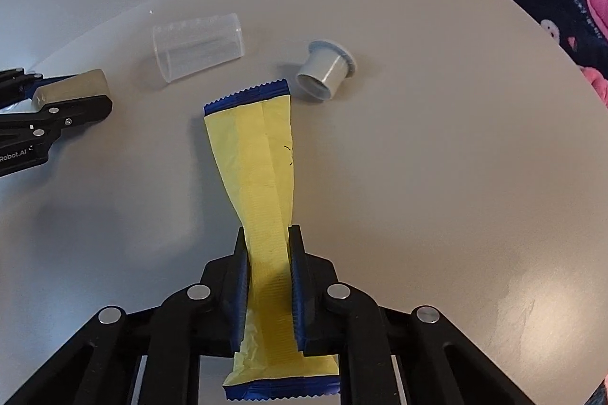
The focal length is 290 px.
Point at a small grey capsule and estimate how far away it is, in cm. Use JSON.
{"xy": [326, 70], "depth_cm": 15.7}
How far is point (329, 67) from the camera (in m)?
0.157
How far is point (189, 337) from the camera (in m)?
0.059
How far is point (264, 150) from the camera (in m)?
0.134
